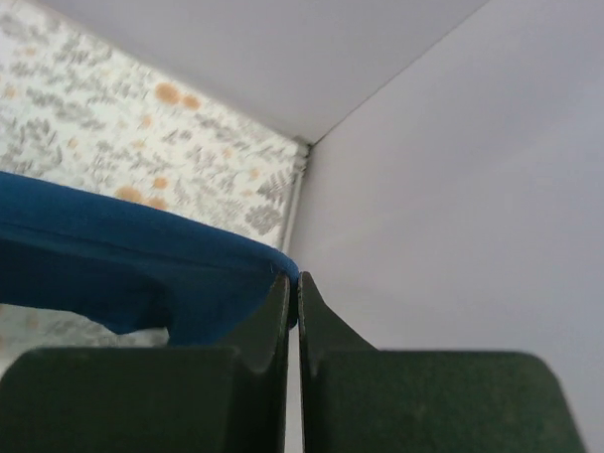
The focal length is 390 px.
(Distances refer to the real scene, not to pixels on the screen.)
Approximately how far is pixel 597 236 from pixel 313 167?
522mm

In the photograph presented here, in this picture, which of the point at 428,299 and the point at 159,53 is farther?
the point at 159,53

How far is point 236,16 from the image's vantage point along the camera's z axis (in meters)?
0.57

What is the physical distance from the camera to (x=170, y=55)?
65.0 centimetres

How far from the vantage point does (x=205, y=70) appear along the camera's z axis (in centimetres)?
66.8

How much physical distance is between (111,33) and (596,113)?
66.5 cm

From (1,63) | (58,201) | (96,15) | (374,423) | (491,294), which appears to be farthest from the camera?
(96,15)

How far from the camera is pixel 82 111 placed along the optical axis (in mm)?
567

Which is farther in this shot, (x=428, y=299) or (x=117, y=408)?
(x=428, y=299)

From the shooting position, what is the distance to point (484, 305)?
35.4cm

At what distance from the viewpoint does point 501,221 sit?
14.51 inches

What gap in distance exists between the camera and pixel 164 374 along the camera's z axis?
3.3 centimetres

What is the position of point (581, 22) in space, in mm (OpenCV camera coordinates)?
(263, -192, 367)

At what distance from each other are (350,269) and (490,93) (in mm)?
276

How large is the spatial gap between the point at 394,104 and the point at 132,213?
0.52 meters

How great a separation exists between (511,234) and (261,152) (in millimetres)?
472

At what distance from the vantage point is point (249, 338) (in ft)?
0.28

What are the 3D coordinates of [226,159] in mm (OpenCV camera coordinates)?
(-130, -116, 674)

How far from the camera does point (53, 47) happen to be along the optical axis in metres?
0.57

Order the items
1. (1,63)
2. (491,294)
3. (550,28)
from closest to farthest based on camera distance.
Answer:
(491,294)
(550,28)
(1,63)

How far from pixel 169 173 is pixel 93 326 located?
0.817 ft

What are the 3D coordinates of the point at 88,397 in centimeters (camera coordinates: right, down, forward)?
(-1.7, 1.4, 3.1)
